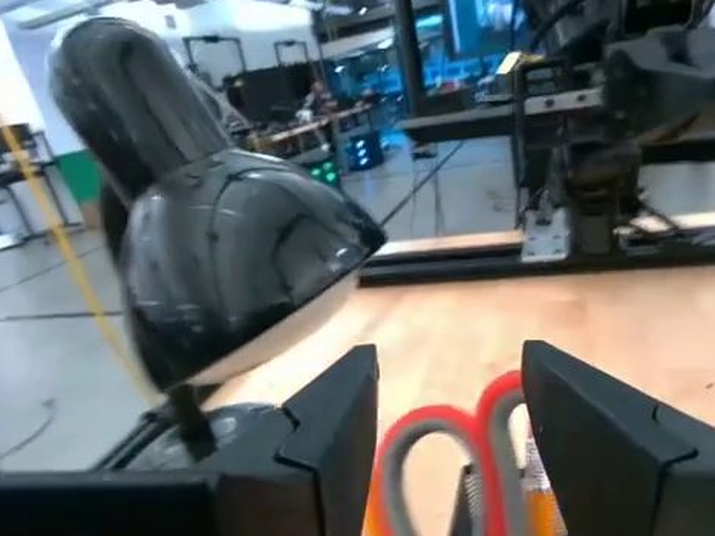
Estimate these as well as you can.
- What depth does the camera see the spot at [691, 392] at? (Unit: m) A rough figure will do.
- 0.33 metres
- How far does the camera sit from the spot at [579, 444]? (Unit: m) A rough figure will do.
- 0.08 metres
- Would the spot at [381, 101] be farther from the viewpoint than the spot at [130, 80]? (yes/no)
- yes
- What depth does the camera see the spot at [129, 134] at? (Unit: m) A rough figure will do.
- 0.22 metres
